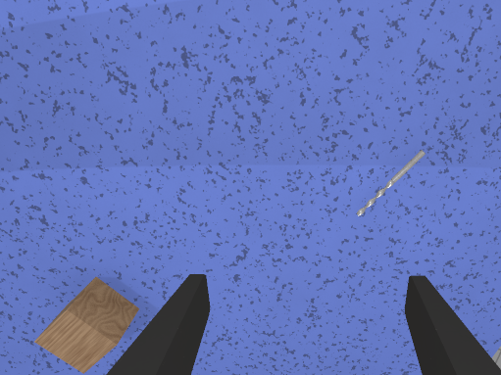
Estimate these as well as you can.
Only counting the approach direction, the drill bit at column 393, row 180 is forward of the fingertip plane by 14.3 centimetres.
Only counting the approach direction, the block at column 88, row 326 is forward of the fingertip plane by 10.8 centimetres.
Only counting the approach direction, pixel column 246, row 255 is forward of the fingertip plane by 14.7 centimetres.
Only counting the approach direction, pixel column 474, row 108 is forward of the fingertip plane by 14.7 centimetres.
